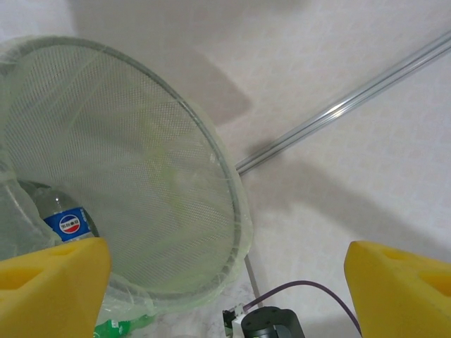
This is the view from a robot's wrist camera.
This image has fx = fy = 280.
Work out where to send the fingers, relative to themselves, to reach the green bottle at <121, 327>. -> left by 5.8in / down by 12.2in / forward by 6.0in
How far to go forward till I'm level with the blue label at <69, 223>? -> 8.9in
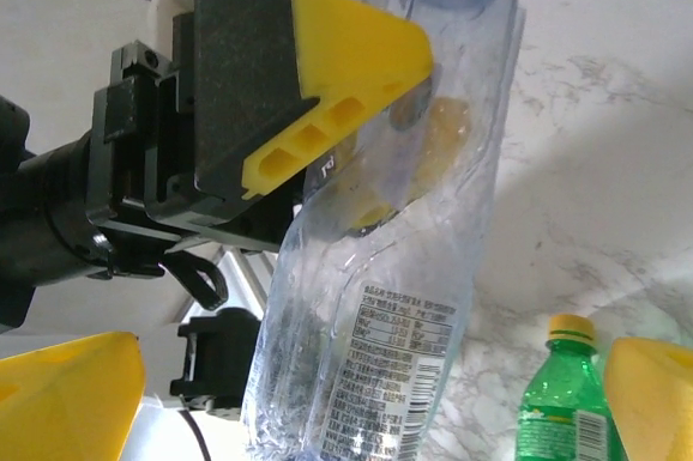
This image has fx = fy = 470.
Work out where to send the fingers, relative to themselves, to reach the green bottle at <565, 416>. -> right by 4.4in / down by 6.7in / forward by 4.8in
How far to go forward till I'm level with the barcode at <591, 425>? -> 4.6in
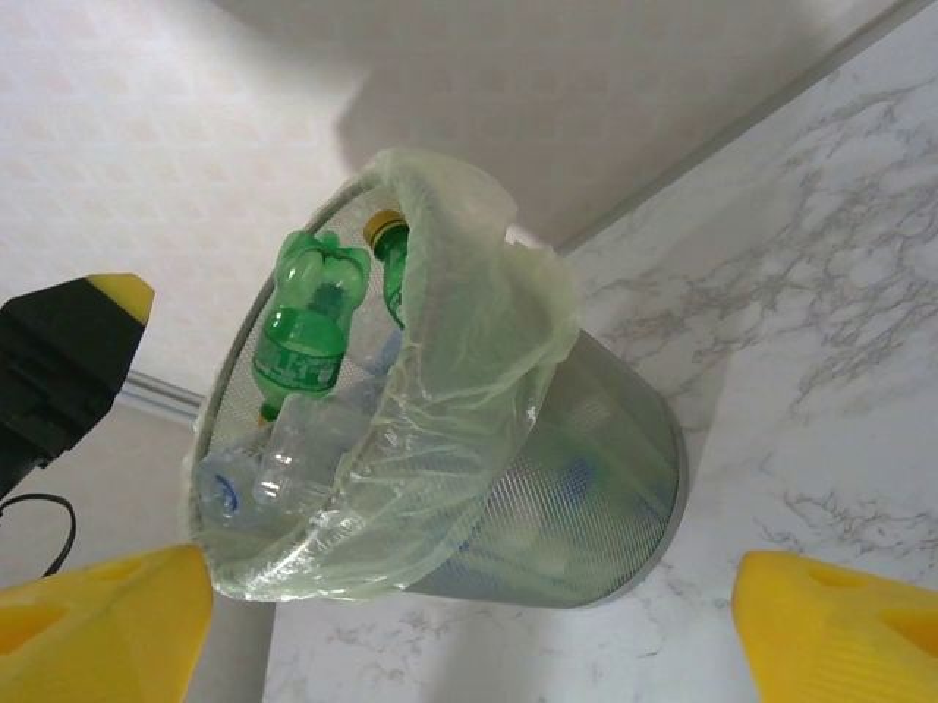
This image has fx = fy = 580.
How far to go forward till I'm level with the green bottle at <320, 277>? -> 11.0in
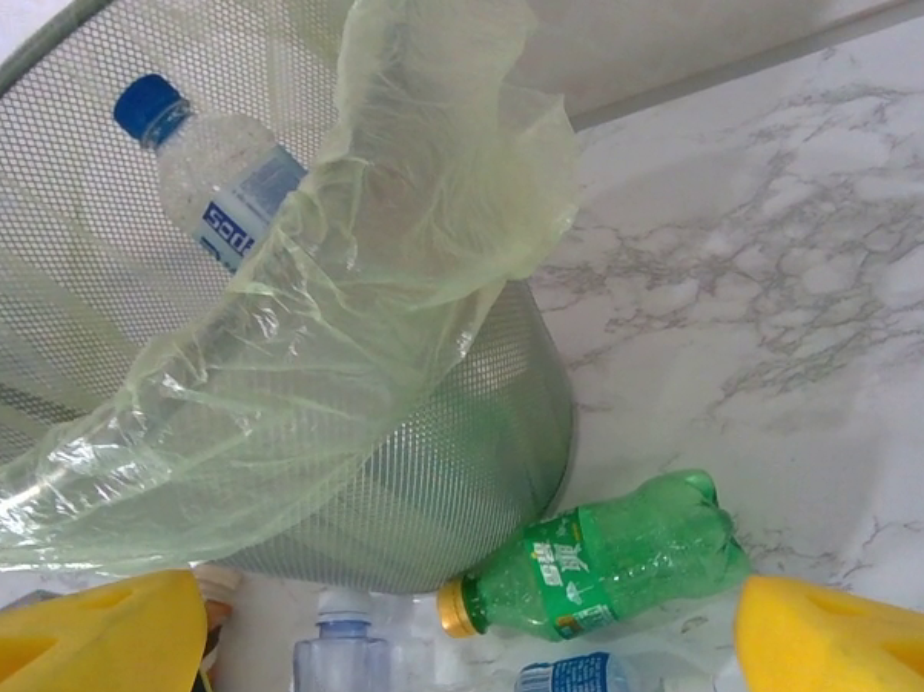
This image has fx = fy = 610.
How far to go forward till I'm level with the blue-capped bottle at <226, 172>? -> 9.1in
